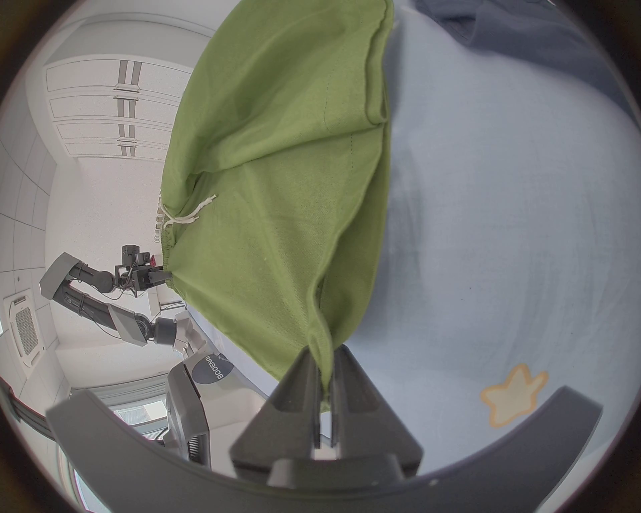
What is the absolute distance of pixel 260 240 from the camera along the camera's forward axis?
0.435ft

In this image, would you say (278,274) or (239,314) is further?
(239,314)

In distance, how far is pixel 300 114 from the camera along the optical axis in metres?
0.089

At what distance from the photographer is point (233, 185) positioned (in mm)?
163

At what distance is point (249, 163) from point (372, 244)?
5.26 inches

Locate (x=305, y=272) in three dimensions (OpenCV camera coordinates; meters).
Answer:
(-0.008, 0.009, 0.103)

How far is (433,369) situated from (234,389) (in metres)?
0.237

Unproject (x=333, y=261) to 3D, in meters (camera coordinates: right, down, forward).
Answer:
(0.007, 0.002, 0.094)

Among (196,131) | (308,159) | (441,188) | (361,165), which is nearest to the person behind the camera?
(441,188)

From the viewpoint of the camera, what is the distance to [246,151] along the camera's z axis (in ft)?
0.425

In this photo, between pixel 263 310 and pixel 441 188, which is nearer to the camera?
pixel 441 188

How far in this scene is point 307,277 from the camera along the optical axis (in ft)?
0.339

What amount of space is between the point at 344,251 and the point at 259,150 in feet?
0.348

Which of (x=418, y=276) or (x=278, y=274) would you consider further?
(x=278, y=274)

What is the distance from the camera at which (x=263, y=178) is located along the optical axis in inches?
5.00

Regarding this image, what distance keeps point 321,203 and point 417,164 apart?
0.179 ft

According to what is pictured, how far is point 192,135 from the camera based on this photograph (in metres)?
0.127

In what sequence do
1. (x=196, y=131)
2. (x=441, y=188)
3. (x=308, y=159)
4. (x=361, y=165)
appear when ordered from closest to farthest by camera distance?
(x=441, y=188) < (x=361, y=165) < (x=308, y=159) < (x=196, y=131)

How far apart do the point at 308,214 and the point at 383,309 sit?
6.9 centimetres

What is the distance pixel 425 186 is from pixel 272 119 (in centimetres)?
12.2

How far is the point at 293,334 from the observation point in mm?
113

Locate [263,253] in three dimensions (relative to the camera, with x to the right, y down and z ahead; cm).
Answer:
(-4.3, -0.2, 13.0)

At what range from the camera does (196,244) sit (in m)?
0.211
